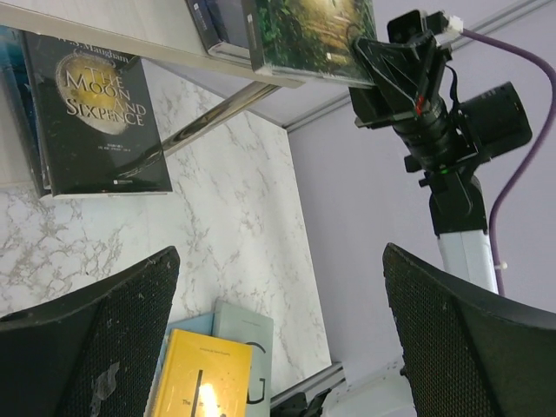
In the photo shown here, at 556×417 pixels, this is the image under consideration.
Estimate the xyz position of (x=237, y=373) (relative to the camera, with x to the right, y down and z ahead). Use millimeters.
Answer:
(-77, 275, 570)

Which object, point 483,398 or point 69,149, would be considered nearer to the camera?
point 483,398

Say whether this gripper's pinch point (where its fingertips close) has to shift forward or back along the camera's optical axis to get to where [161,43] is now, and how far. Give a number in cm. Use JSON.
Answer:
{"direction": "forward", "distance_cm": 7.8}

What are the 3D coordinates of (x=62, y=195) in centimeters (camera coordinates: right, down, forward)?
(-23.8, -1.5, 36.5)

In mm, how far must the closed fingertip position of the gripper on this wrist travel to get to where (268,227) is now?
711

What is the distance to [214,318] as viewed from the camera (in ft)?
2.019

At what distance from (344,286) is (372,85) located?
28.94 inches

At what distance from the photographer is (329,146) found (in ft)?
3.371

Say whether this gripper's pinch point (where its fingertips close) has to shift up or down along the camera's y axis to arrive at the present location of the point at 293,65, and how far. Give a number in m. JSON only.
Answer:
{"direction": "up", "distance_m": 0.115}

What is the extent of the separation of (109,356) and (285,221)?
0.839 m

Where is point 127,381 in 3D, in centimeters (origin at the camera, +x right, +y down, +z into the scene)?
(-4.7, 5.2, 10.2)

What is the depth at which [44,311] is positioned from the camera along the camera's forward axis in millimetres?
82

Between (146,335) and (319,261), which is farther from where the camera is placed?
(319,261)

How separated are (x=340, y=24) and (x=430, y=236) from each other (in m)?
0.687

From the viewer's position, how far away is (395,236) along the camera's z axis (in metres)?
0.889

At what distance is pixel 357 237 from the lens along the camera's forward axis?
950 mm

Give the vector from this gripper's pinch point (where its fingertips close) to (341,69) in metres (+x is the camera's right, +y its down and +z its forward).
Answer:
(0.048, -0.129, 0.116)

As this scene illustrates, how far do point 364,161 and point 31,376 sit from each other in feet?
3.124

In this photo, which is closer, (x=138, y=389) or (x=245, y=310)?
(x=138, y=389)

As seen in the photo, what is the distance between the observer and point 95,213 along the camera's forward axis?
0.515 m

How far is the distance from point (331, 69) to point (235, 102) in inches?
8.59

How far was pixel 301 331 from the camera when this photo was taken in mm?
845

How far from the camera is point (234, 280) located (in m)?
0.710

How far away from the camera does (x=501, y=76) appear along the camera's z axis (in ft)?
2.512

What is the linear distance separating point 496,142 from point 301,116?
2.488 feet

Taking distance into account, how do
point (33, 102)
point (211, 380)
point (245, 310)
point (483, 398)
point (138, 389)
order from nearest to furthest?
point (483, 398) → point (138, 389) → point (33, 102) → point (211, 380) → point (245, 310)

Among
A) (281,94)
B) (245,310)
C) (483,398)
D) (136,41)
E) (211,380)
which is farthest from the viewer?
(281,94)
